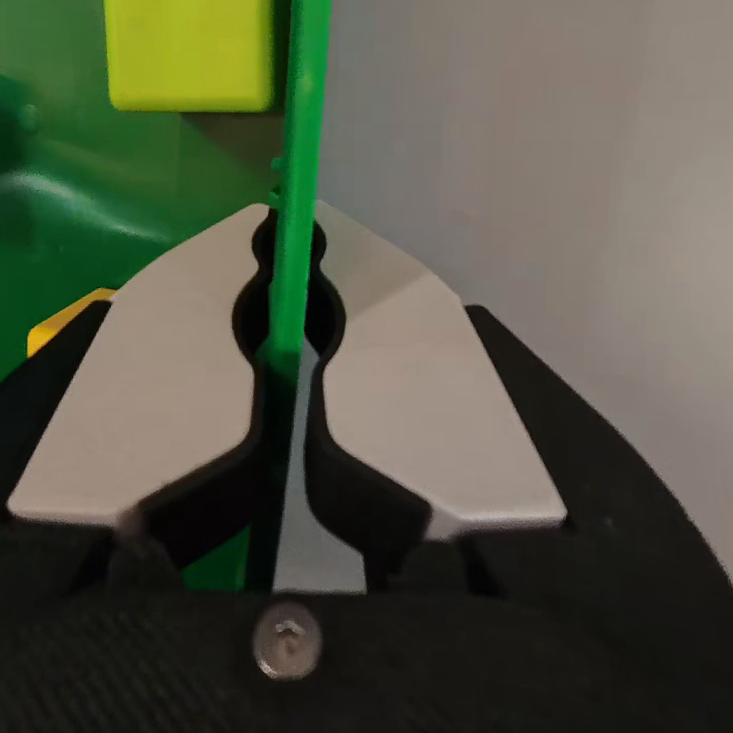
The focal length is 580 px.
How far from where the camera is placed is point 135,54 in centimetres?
11.9

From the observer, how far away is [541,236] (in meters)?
0.177

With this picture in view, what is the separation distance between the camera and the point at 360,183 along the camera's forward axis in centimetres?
17.3

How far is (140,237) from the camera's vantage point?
17.8 centimetres

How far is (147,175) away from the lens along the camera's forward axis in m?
0.170

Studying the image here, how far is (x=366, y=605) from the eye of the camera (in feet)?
0.193

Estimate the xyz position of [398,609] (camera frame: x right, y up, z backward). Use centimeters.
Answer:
(0.2, -2.1, -6.0)

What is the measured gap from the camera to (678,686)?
6.3 cm

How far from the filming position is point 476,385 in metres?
0.087

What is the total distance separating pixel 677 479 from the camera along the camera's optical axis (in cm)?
20.8
